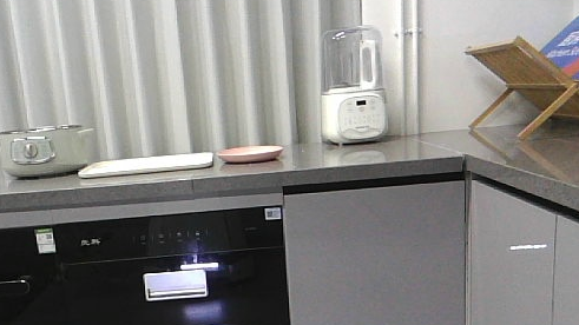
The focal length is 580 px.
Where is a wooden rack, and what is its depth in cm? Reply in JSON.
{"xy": [534, 81], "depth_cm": 173.1}
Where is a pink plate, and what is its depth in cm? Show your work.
Location: (251, 153)
Edge pixels: (217, 154), (281, 154)
Span in pixels = 281 - 217 = 64 px
Real span: about 18.9 cm
Distance from the camera = focal length * real span / span in pixels = 580 * 18.9 / 64 = 171.3 cm
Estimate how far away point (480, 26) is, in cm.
197.6
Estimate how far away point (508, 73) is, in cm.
185.2
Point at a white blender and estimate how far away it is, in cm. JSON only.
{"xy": [354, 85], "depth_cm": 189.8}
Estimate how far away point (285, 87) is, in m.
2.024
